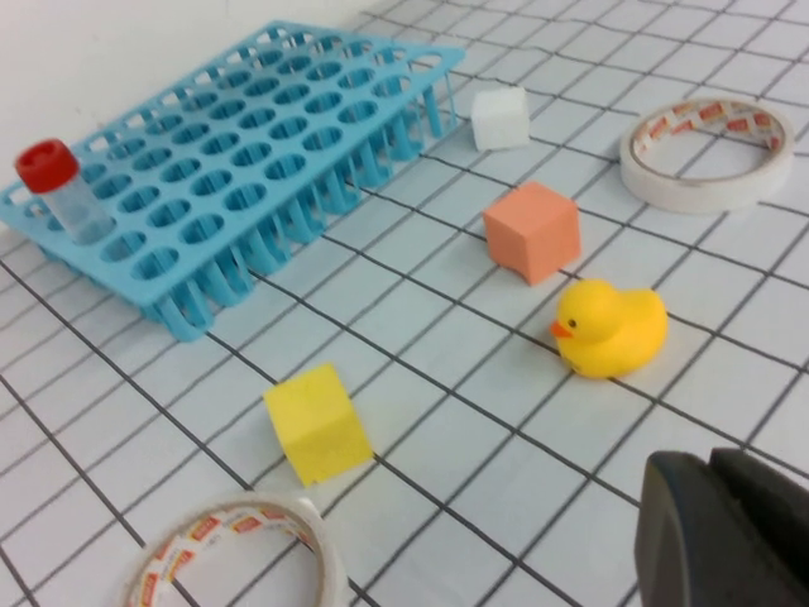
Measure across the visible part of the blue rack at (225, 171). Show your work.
Physical size ≈ 28.4 cm
Edges: (84, 274), (442, 48)
Size in pixels = sqrt((442 - 84)^2 + (274 - 48)^2) = 423 px
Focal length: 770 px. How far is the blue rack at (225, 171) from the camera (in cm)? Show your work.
Depth = focal length * physical size / size in pixels = 770 * 28.4 / 423 = 51.7 cm
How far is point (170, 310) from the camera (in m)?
0.421
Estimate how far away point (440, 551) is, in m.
0.309
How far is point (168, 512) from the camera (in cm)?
35.5
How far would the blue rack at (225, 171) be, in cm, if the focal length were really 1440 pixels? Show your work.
Depth = focal length * physical size / size in pixels = 1440 * 28.4 / 423 = 96.7 cm
